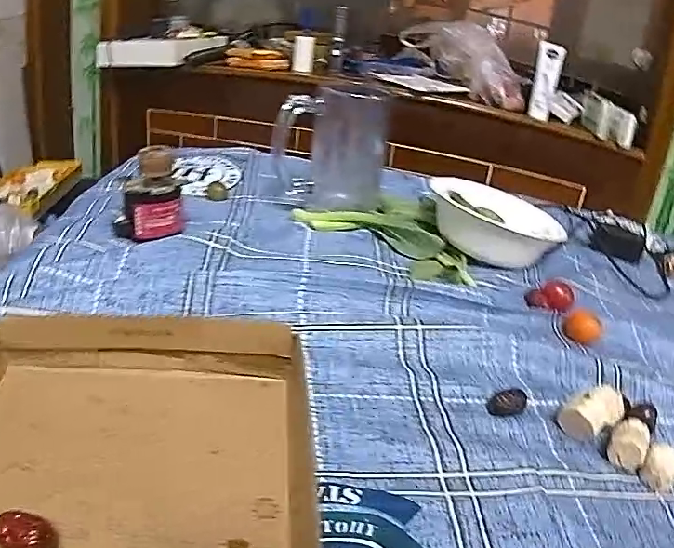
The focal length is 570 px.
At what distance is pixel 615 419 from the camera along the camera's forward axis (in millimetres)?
347

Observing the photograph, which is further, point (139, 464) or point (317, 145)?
point (317, 145)

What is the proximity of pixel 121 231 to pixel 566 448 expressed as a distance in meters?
0.422

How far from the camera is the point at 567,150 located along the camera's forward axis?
105.8 centimetres

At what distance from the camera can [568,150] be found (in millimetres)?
1058

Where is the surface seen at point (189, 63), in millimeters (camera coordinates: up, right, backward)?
(465, -302, -1145)

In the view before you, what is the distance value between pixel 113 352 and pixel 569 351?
0.332m

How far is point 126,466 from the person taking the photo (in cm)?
27.3

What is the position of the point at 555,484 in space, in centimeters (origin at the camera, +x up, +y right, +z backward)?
(-11.8, 13.2, -30.5)

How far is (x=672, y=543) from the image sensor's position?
0.270m

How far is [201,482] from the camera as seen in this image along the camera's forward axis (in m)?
0.272

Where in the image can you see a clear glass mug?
(344, 150)

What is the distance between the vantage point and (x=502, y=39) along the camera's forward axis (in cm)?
115.7

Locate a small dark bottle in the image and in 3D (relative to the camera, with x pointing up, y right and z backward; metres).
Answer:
[154, 200], at (0.073, -0.165, -0.510)

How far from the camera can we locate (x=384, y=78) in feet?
3.674

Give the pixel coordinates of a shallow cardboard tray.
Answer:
(135,340)

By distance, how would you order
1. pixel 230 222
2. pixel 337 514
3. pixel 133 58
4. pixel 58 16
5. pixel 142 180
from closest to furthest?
pixel 337 514
pixel 142 180
pixel 230 222
pixel 133 58
pixel 58 16

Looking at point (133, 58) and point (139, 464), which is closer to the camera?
point (139, 464)

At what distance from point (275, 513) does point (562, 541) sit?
15.5cm

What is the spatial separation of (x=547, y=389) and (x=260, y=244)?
28.9cm

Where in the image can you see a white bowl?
[497,220]
